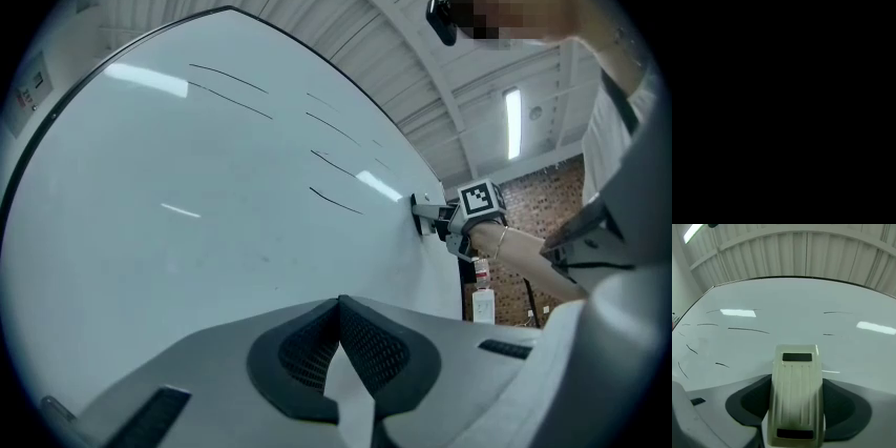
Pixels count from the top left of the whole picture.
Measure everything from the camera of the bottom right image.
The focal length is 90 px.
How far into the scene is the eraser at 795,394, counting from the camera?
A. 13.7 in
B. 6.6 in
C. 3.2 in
C
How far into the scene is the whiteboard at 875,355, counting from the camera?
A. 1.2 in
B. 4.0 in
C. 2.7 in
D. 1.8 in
B
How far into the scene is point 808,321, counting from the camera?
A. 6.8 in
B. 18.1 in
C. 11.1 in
A
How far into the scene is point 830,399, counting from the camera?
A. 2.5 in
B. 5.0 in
A
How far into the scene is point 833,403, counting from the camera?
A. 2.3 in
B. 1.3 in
A
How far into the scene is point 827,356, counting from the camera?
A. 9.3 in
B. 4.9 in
B
